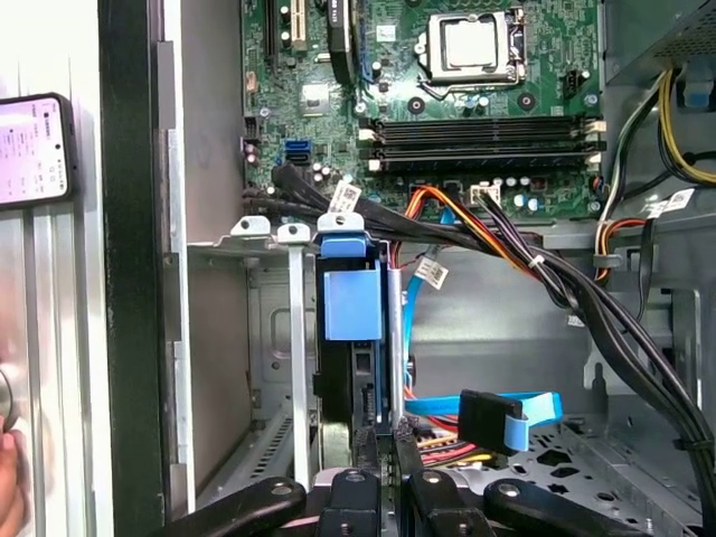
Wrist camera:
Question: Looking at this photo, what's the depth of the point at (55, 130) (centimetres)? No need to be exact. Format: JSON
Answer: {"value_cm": 32}

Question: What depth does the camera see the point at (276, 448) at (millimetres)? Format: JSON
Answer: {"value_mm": 255}

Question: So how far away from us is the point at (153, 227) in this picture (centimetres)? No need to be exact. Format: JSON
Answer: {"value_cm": 15}

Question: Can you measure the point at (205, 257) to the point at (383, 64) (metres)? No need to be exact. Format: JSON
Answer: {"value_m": 0.18}

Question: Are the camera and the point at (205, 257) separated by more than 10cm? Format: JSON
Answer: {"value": true}

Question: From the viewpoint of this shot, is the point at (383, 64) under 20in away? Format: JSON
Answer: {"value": true}

